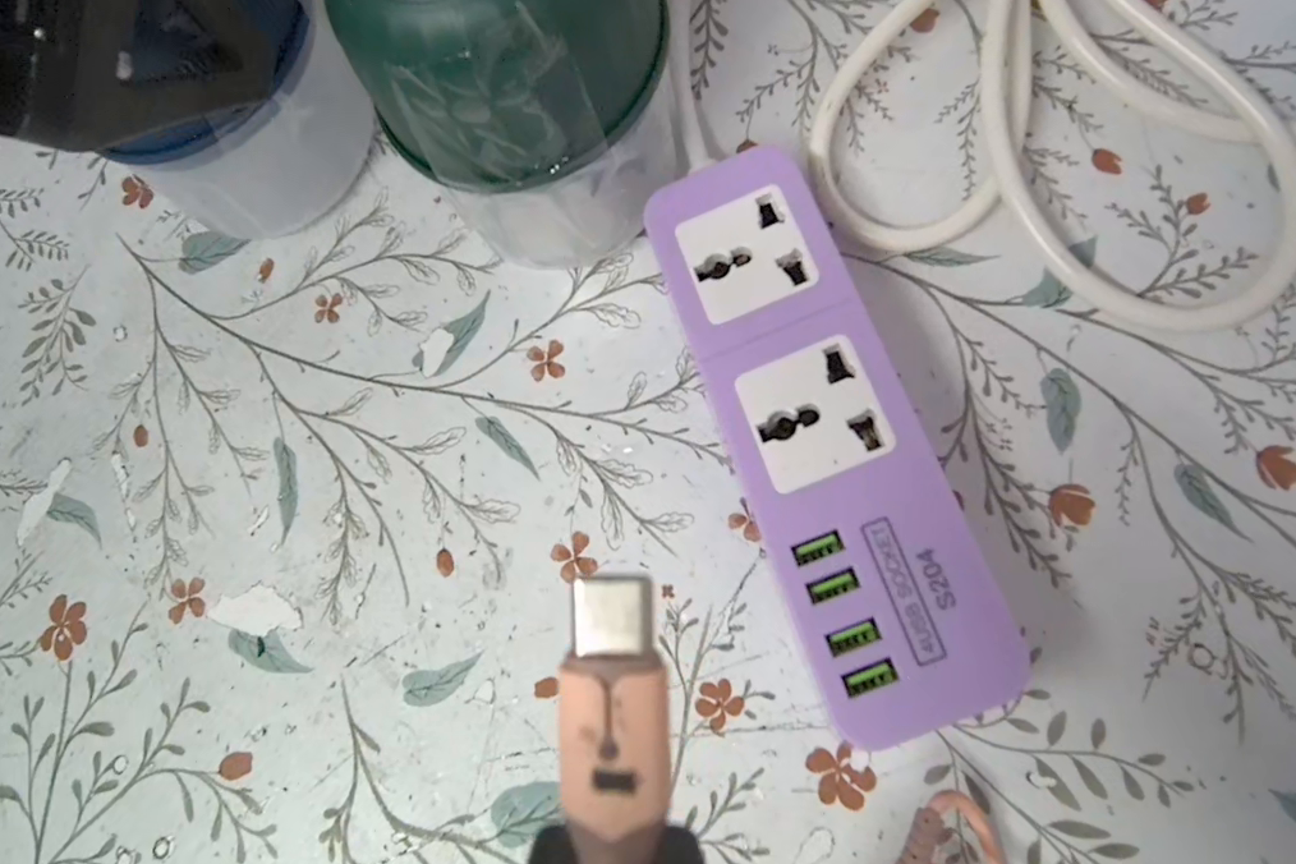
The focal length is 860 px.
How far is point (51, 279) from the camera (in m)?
0.34
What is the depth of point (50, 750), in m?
0.28
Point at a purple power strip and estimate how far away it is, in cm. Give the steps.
Pixel: (902, 624)
Opposite edges: (701, 169), (947, 724)
Span in the image = √((947 - 701)² + (724 - 169)²) = 607 px
Real span ≈ 15.7 cm
Depth = focal length · real span / span in the image = 860 · 15.7 / 607 = 22.2 cm
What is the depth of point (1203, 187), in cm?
26.0
